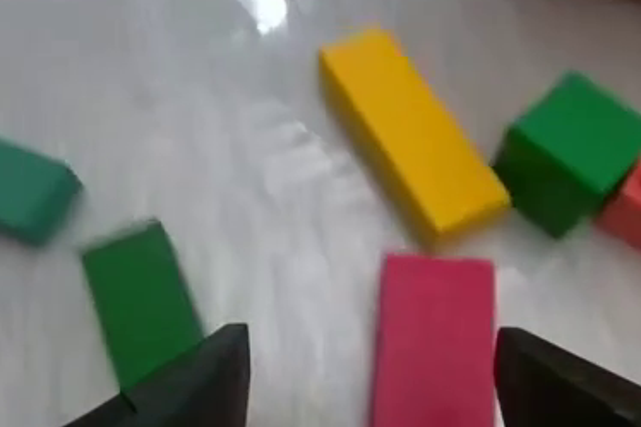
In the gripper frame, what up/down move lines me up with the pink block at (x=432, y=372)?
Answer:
2.1 cm down
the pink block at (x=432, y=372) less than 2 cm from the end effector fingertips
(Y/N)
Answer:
N
